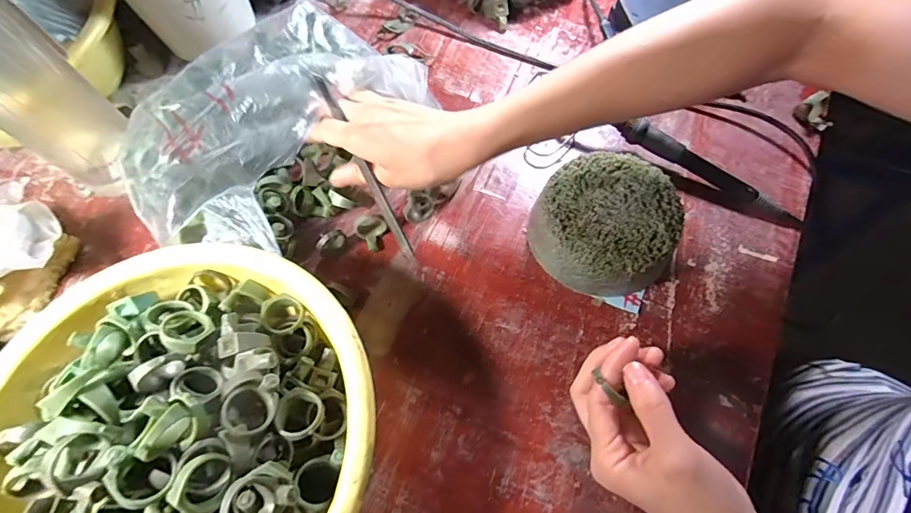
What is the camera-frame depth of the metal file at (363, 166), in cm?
32.0
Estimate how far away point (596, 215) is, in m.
0.31
